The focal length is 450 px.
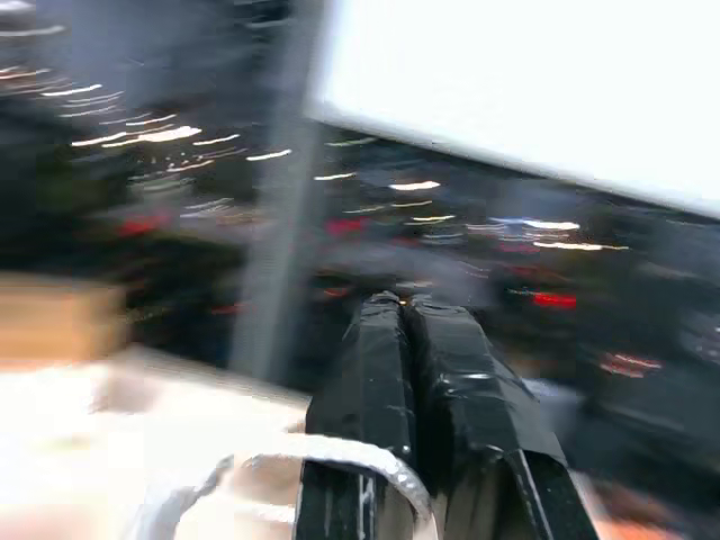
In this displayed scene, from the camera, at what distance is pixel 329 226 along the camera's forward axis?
0.909 m

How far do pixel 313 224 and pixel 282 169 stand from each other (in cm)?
12.3

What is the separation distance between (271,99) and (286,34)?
12.6 cm

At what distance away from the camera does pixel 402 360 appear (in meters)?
0.067

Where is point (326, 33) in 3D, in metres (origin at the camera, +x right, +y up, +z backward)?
(-0.050, 0.430, -0.800)

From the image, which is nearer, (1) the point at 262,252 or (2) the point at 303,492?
(2) the point at 303,492

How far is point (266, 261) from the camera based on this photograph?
33.79 inches

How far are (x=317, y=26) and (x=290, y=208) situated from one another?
0.335 metres

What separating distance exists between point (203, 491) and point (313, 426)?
0.055 feet

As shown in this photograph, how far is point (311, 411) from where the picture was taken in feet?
0.208

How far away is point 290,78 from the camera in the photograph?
814 millimetres

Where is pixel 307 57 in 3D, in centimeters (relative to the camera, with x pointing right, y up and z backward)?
(-8.6, 38.8, -80.9)

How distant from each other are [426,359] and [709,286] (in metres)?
1.086

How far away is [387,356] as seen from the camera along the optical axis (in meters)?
0.066

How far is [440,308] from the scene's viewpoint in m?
0.083

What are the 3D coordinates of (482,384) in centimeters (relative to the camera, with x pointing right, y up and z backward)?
(1.8, -1.6, -6.1)

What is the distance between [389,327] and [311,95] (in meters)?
0.800

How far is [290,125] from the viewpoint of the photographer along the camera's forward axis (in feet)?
2.653

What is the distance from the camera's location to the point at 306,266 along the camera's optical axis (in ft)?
2.978
